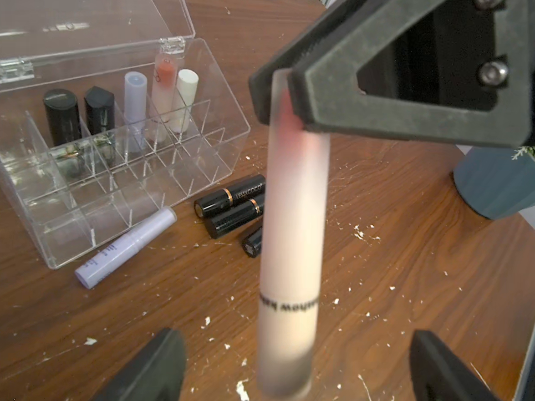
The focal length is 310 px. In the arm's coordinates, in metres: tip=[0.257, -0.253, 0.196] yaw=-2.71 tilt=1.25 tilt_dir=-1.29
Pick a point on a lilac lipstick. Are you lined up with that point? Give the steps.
Lilac lipstick: pixel (128, 247)
Spot straight below the gripper: (293, 336)
Error right in the picture ≈ -0.071 m
Error up in the picture ≈ 0.092 m
Picture right, in the arm's axes = (cos(yaw), sin(yaw)) = (cos(-2.71), sin(-2.71)) = (-0.908, -0.418)
Picture up, in the arm's axes = (-sin(yaw), cos(yaw)) = (0.418, -0.908)
Move = error right × picture right + error up × picture up = -0.071 × (-0.908, -0.418) + 0.092 × (0.418, -0.908) = (0.103, -0.054) m
New position = tip + move = (0.257, -0.253) + (0.103, -0.054) = (0.360, -0.307) m
Length of the move = √(0.103² + (-0.054)²) = 0.116 m
Lined up (within 0.02 m)? 0.116 ≥ 0.02, so no
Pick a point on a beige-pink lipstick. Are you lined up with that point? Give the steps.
Beige-pink lipstick: pixel (293, 242)
Spot straight below the gripper: (293, 336)
Error right in the picture ≈ -0.013 m
Error up in the picture ≈ 0.013 m
Picture right, in the arm's axes = (cos(yaw), sin(yaw)) = (cos(-2.71), sin(-2.71)) = (-0.908, -0.418)
Picture up, in the arm's axes = (-sin(yaw), cos(yaw)) = (0.418, -0.908)
Move = error right × picture right + error up × picture up = -0.013 × (-0.908, -0.418) + 0.013 × (0.418, -0.908) = (0.017, -0.006) m
New position = tip + move = (0.257, -0.253) + (0.017, -0.006) = (0.274, -0.259) m
Length of the move = √(0.017² + (-0.006)²) = 0.018 m
Lined up (within 0.02 m)? 0.018 < 0.02, so yes
